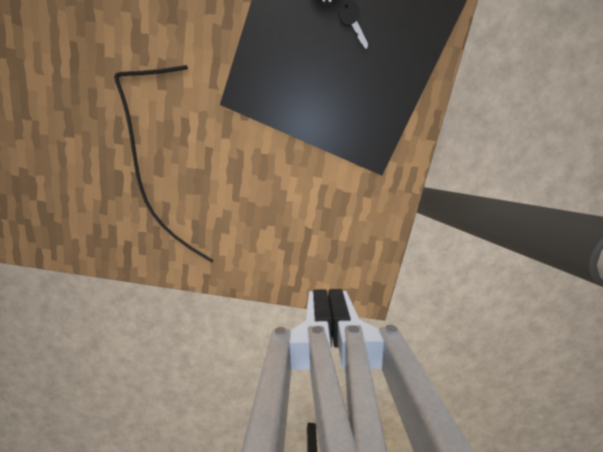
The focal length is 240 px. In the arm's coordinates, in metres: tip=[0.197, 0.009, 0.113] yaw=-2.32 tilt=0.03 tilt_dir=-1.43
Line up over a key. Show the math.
Key: at (352, 19)
Spot straight below the gripper: (312, 224)
Error right in the image ≈ 0.048 m
Error up in the image ≈ 0.222 m
Image right, in the arm's axes = (cos(yaw), sin(yaw)) = (cos(-2.32), sin(-2.32)) = (-0.681, -0.732)
Image up, in the arm's axes = (-sin(yaw), cos(yaw)) = (0.732, -0.681)
Move = error right · image right + error up · image up = 0.048 · (-0.681, -0.732) + 0.222 · (0.732, -0.681) = (0.130, -0.186) m
Target = tip + move = (0.197, 0.009) + (0.130, -0.186) = (0.327, -0.177) m
Length of the move = √(0.130² + (-0.186)²) = 0.227 m
Already lined up (within 0.02 m)? 0.227 ≥ 0.02, so no
